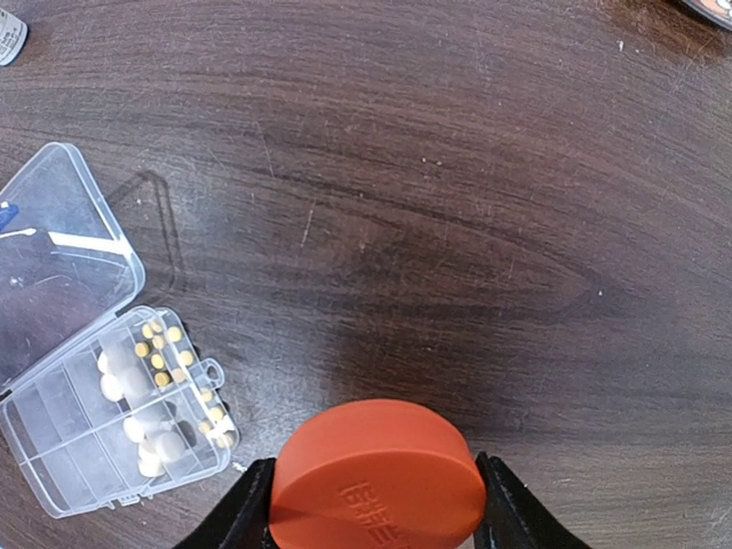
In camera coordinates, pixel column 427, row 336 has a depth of 12.8 cm.
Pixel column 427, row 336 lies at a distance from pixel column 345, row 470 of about 6.7 cm.
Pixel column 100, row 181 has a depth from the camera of 13.4 cm.
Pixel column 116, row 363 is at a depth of 12.4 cm.
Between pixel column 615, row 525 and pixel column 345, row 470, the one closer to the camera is pixel column 345, row 470.
